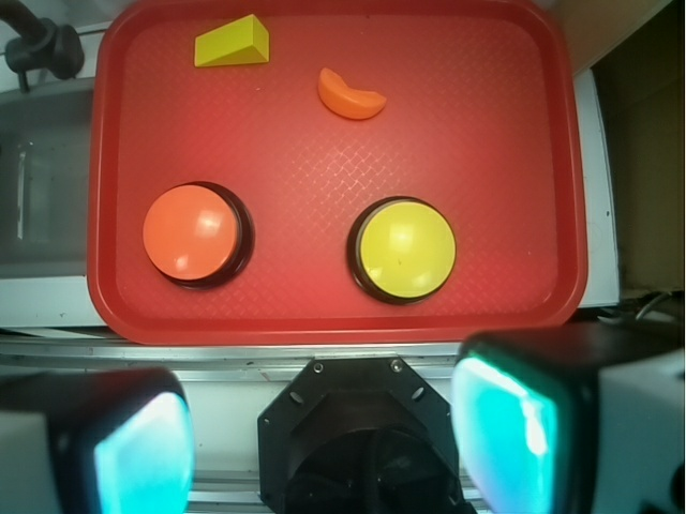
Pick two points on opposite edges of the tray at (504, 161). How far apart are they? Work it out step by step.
True size ~ 41.4 cm
Edge pixels: (90, 172), (581, 172)
Apparent size = 581 - 90 = 491 px
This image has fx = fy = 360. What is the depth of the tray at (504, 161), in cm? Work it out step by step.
Distance = focal length * true size / apparent size = 360 * 41.4 / 491 = 30.4 cm
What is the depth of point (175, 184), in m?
0.29
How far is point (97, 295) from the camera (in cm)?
27.5
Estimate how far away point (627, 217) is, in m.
0.30
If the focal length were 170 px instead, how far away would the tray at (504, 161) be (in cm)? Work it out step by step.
Distance = focal length * true size / apparent size = 170 * 41.4 / 491 = 14.3 cm
